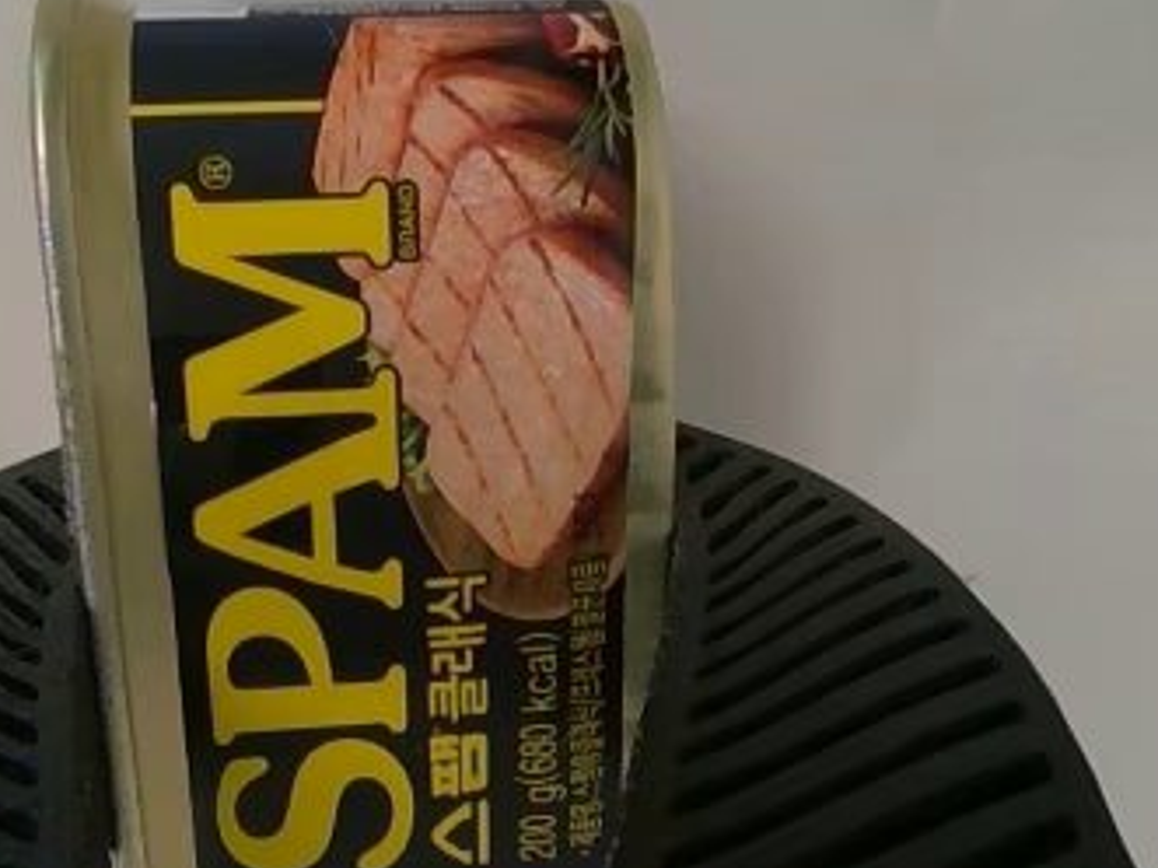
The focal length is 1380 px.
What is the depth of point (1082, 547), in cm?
20.0
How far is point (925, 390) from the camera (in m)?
0.190
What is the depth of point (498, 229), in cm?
10.1
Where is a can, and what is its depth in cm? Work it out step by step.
Position in the image: (358, 246)
Edge pixels: (70, 506), (670, 458)
Size in the image = √((670 - 70)² + (506 - 458)²) = 602 px
Actual size ≈ 4.5 cm
Depth = focal length · actual size / size in the image = 1380 · 4.5 / 602 = 10.3 cm
